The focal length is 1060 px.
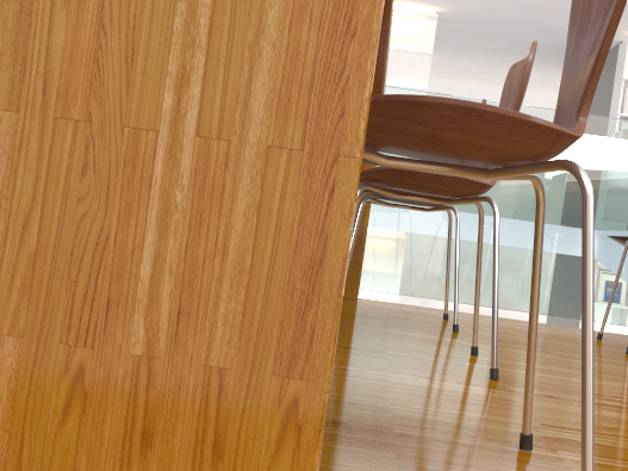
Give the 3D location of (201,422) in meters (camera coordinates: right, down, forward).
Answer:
(-0.07, 0.12, 0.70)

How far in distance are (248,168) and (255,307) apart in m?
0.09

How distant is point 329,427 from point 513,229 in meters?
2.70

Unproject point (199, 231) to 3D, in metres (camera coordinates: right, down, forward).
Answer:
(-0.08, 0.00, 0.70)

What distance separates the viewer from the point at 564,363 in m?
2.65

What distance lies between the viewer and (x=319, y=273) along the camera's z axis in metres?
0.70

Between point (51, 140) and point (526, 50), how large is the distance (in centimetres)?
1087

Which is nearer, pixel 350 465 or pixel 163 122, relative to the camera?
pixel 163 122

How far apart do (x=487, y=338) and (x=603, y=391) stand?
2.87ft

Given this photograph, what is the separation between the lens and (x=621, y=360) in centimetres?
293

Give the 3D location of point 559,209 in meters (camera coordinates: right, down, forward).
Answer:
(0.92, -0.10, 3.98)

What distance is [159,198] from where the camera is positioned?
70 centimetres

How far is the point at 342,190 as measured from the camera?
2.29ft

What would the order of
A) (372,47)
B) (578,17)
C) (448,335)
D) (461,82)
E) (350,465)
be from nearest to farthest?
1. (372,47)
2. (350,465)
3. (578,17)
4. (448,335)
5. (461,82)

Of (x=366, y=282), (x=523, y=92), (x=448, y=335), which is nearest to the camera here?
(x=523, y=92)

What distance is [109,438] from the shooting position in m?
0.71

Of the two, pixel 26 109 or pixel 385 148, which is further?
pixel 385 148

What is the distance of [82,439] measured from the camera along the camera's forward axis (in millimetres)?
708

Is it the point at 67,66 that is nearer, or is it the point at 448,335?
the point at 67,66

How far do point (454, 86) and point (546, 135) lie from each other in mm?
13058

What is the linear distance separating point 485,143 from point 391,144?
4.8 inches

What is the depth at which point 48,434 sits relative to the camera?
0.71 meters

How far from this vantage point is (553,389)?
2.11 meters
